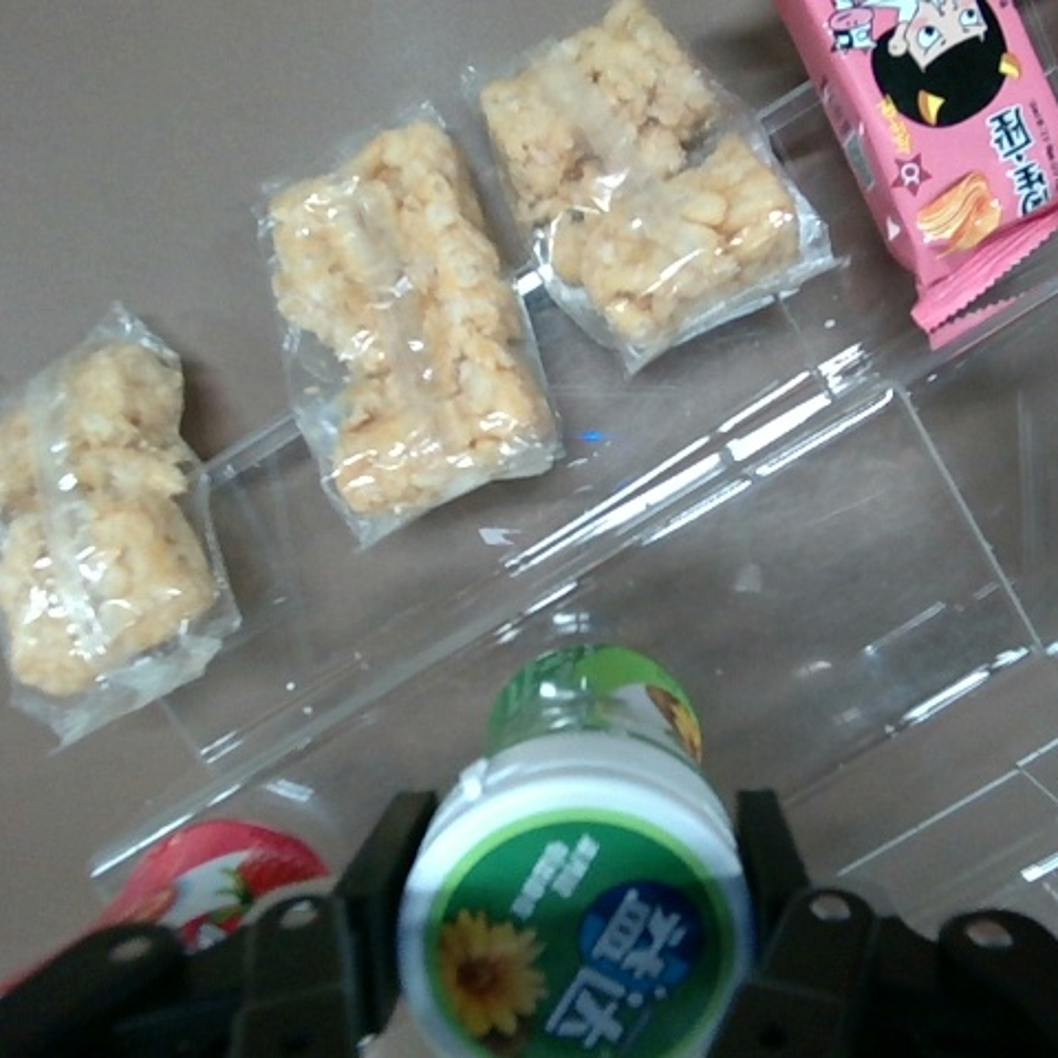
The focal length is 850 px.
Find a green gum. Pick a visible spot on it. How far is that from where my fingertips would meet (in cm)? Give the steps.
Where the fingertips would meet: pixel (593, 822), depth ~ 15.5 cm
Green gum: pixel (578, 895), depth ~ 12.0 cm
Forward = object depth - fingertip depth = 12.0 - 15.5 = -3.5 cm
Right of the fingertips ~ 0.0 cm
Down from the fingertips ~ -0.1 cm
Straight-line distance = sqrt(forward**2 + right**2 + down**2) = sqrt((-3.5)**2 + 0.0**2 + (-0.1)**2) = 3.5 cm
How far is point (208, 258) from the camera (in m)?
0.278
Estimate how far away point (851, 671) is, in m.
0.294
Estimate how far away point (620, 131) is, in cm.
24.0
